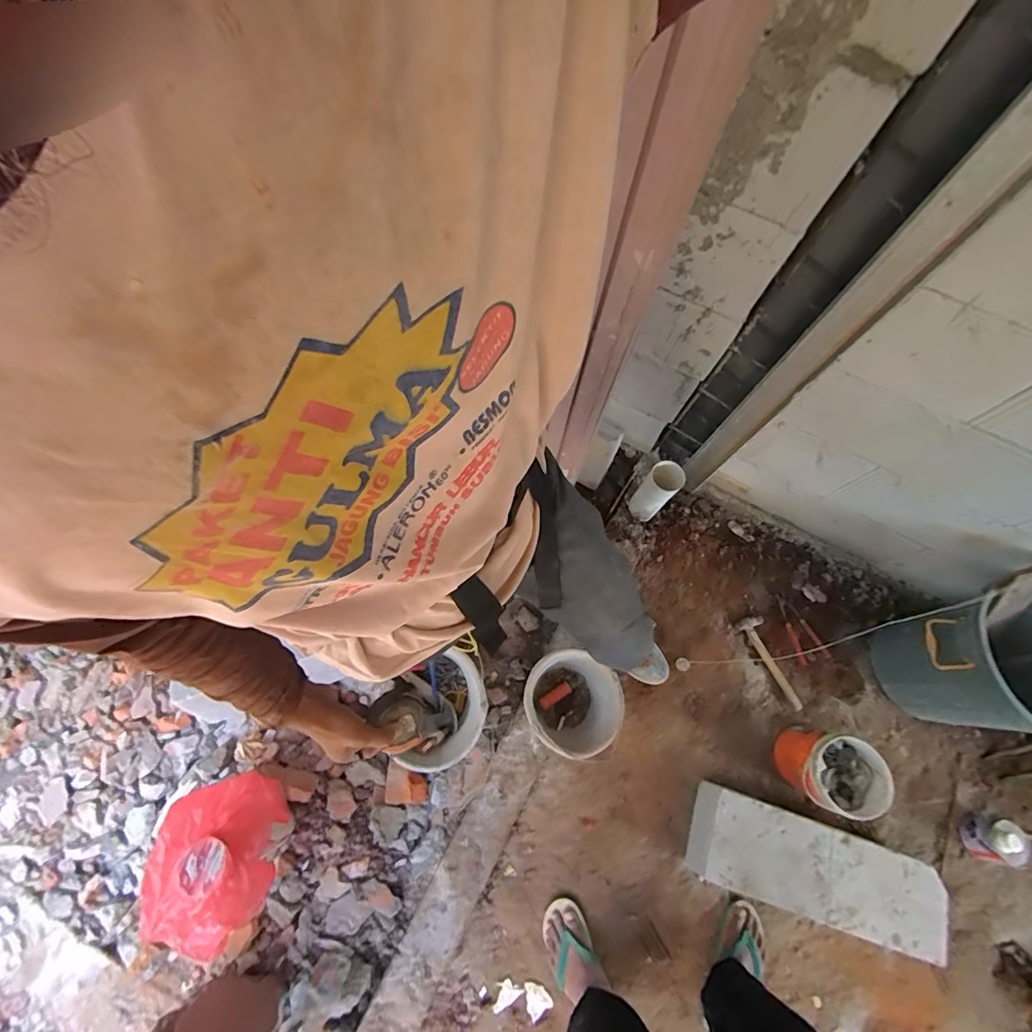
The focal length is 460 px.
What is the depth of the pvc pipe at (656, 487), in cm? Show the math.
Edges: (630, 514), (679, 465)
Actual span across the line of sight ≈ 20.8 cm
Span in pixels = √((679 − 630)² + (514 − 465)²) = 69 px
Distance from the camera = focal length × actual span ÷ span in pixels = 460 × 20.8 ÷ 69 = 138.7 cm
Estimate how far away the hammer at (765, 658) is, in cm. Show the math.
Edges: (742, 619), (803, 707)
Actual span across the line of sight ≈ 32.0 cm
Span in pixels = √((803 − 742)² + (707 − 619)²) = 107 px
Distance from the camera = focal length × actual span ÷ span in pixels = 460 × 32.0 ÷ 107 = 137.6 cm
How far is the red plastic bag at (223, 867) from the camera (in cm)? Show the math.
Edges: (256, 770), (185, 958)
Actual span across the line of sight ≈ 39.0 cm
Span in pixels = √((256 − 185)² + (958 − 770)²) = 201 px
Distance from the camera = focal length × actual span ÷ span in pixels = 460 × 39.0 ÷ 201 = 89.3 cm
